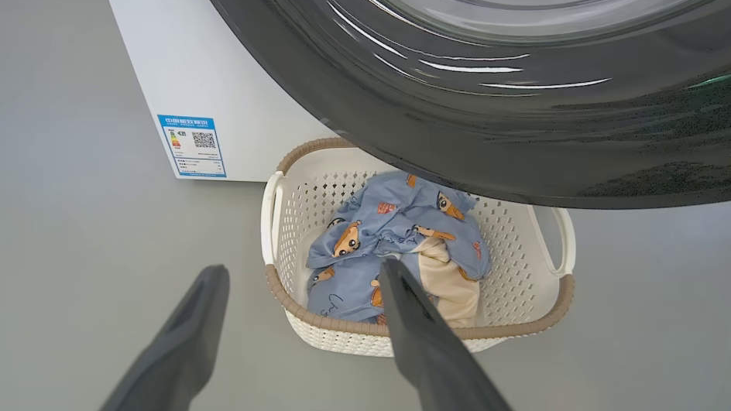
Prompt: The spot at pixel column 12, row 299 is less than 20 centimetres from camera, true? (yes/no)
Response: No

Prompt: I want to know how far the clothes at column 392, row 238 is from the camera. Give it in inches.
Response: Depth: 15.5 inches.

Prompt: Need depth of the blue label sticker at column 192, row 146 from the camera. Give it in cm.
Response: 43.5 centimetres or so.

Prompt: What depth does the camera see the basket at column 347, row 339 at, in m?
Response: The depth is 0.324 metres.

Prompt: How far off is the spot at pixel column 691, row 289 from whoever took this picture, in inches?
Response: The camera is 21.0 inches from the spot at pixel column 691, row 289.

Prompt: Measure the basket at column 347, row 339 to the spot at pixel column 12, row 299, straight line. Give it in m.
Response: Best guess: 0.380 metres.

